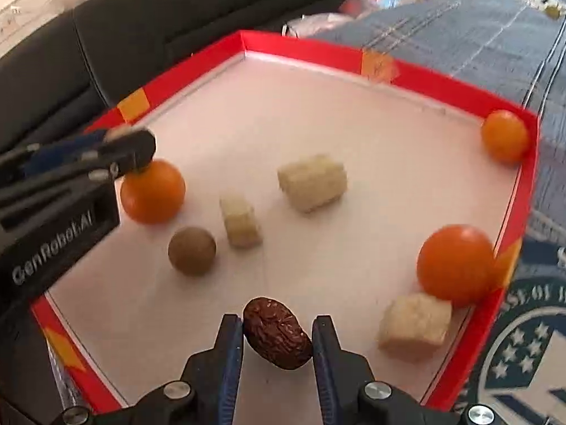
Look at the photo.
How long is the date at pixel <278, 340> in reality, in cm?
2.9 cm
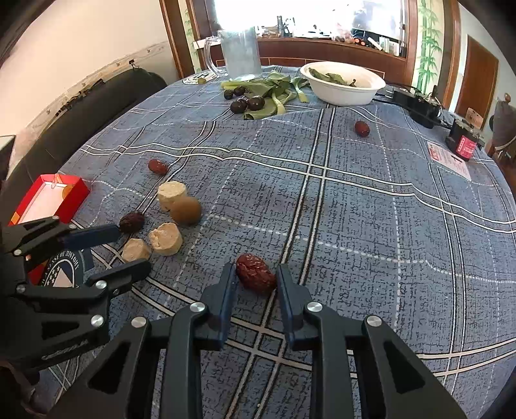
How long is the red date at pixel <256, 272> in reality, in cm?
3.0 cm
